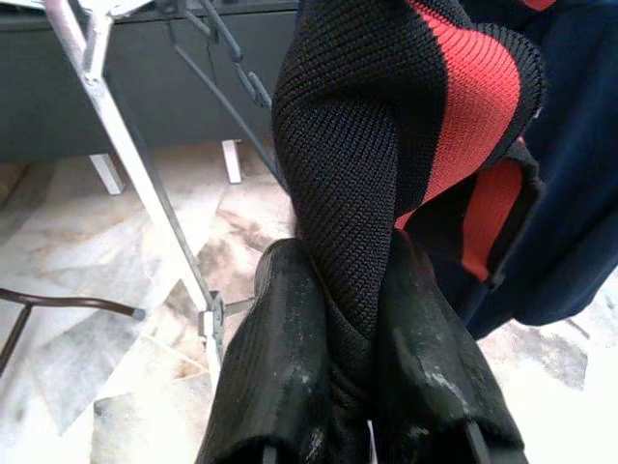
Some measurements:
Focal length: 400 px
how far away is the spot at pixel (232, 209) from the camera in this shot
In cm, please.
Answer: 113.7cm
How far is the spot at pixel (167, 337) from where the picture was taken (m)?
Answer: 0.857m
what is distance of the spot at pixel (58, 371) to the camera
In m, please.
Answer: 0.813m
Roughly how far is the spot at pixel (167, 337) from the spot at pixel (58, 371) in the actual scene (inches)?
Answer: 9.0in
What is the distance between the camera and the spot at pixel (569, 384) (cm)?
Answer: 76.7cm
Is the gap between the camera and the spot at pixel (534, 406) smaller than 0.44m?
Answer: no
